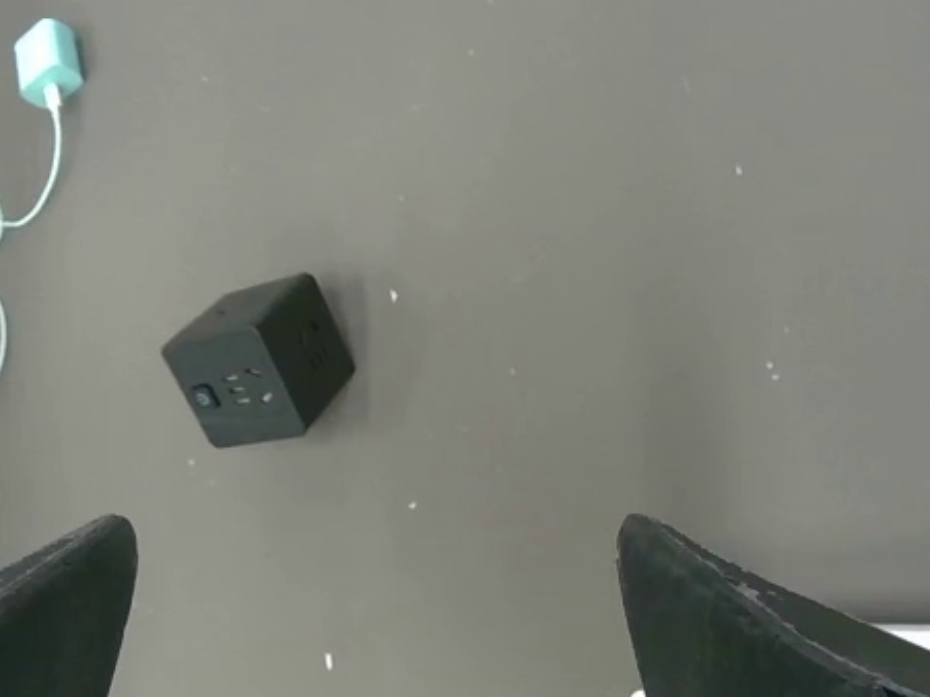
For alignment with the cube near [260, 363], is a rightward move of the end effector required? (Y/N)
N.
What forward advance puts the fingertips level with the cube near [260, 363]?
Projected onto the approach axis, the distance from the fingertips to the cube near [260, 363] comes to 0.170 m.
